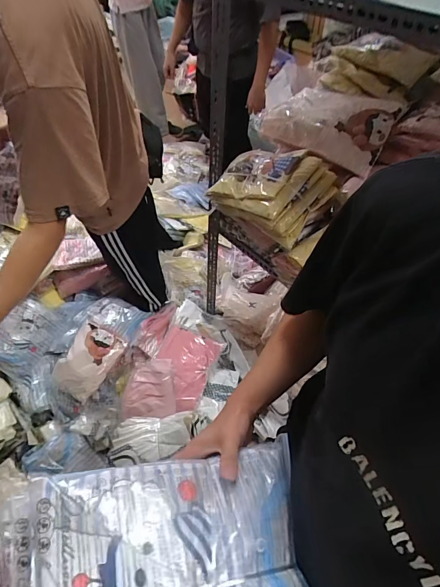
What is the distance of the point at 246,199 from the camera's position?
860 millimetres

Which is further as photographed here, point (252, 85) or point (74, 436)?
point (252, 85)

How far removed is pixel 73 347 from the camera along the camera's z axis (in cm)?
130.2

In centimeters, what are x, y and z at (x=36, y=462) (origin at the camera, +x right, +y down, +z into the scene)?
(-62.2, 57.1, 119.9)

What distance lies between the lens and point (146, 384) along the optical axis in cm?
121.0

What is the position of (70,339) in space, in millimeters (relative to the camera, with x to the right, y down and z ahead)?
(-597, 183, 1409)

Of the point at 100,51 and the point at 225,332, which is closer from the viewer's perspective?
the point at 100,51

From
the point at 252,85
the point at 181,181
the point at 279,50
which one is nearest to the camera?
the point at 252,85

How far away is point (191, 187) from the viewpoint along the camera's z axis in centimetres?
198.7

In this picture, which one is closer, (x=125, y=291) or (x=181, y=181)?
(x=125, y=291)

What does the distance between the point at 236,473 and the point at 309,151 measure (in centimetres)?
74.1

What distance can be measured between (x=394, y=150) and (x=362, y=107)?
5.41 inches

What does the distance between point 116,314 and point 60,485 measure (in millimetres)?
1088

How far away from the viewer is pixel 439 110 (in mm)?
836

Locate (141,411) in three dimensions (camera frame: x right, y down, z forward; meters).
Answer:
(-0.263, 0.394, 1.189)

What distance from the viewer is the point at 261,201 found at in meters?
0.831

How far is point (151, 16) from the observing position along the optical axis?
80.02 inches

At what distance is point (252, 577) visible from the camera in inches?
13.33

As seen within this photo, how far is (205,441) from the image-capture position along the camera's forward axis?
0.468m

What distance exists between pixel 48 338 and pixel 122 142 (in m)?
0.860

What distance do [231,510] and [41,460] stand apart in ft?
3.577

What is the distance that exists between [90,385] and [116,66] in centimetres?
96.3

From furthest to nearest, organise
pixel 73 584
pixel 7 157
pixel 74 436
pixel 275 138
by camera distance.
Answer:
pixel 74 436, pixel 275 138, pixel 7 157, pixel 73 584
